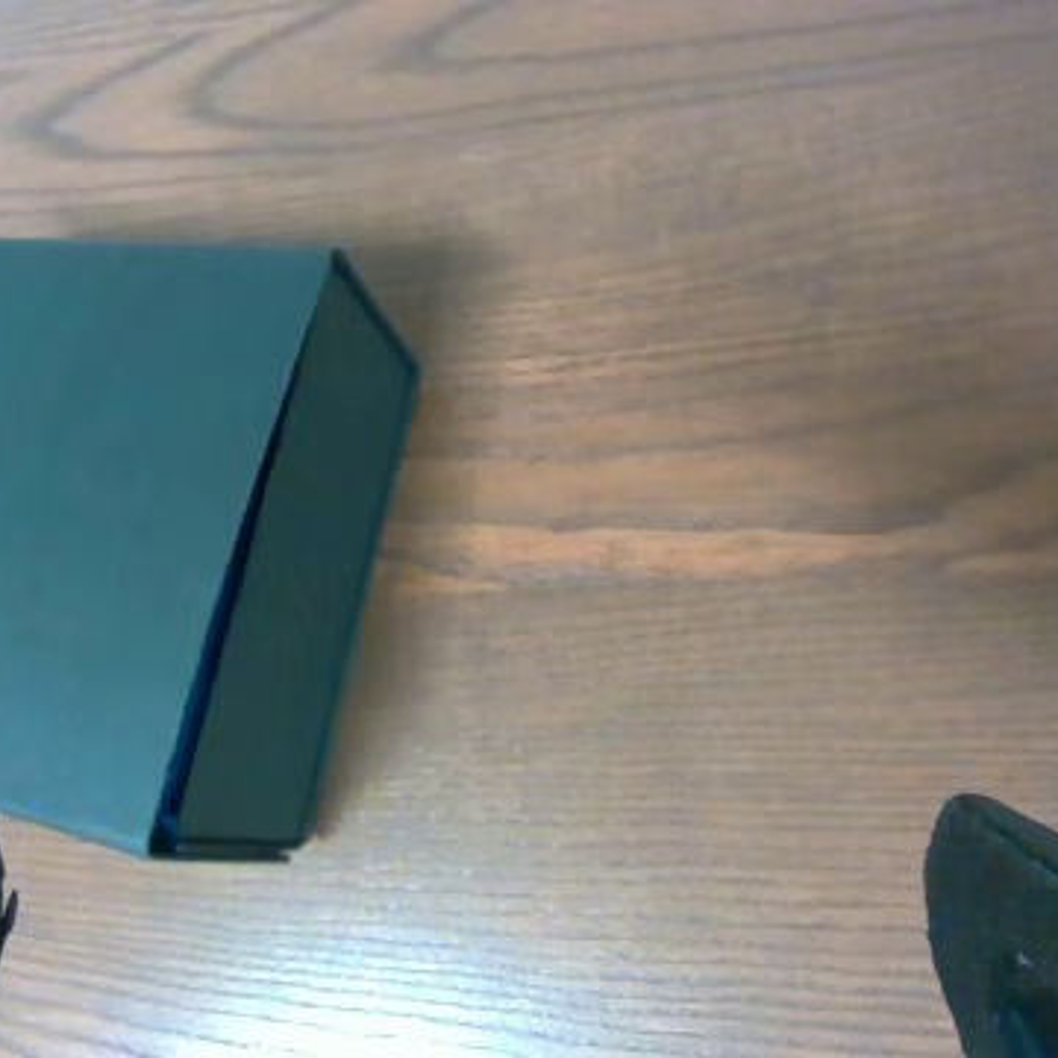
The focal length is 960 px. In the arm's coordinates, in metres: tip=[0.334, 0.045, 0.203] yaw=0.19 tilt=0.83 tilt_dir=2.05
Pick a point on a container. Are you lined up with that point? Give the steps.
Container: at (4, 512)
Spot straight below the gripper: (657, 880)
Gap right in the picture ~ -0.179 m
Gap up in the picture ~ 0.103 m
Picture right, in the arm's axes = (cos(yaw), sin(yaw)) = (cos(0.19), sin(0.19)) = (0.982, 0.189)
Picture up, in the arm's axes = (-sin(yaw), cos(yaw)) = (-0.189, 0.982)
Move = gap right * picture right + gap up * picture up = -0.179 * (0.982, 0.189) + 0.103 * (-0.189, 0.982) = (-0.195, 0.067) m
Goal = tip + move = (0.334, 0.045) + (-0.195, 0.067) = (0.139, 0.112) m
Length of the move = sqrt((-0.195)**2 + 0.067**2) = 0.206 m
Lined up (within 0.02 m)? 0.206 >= 0.02, so no
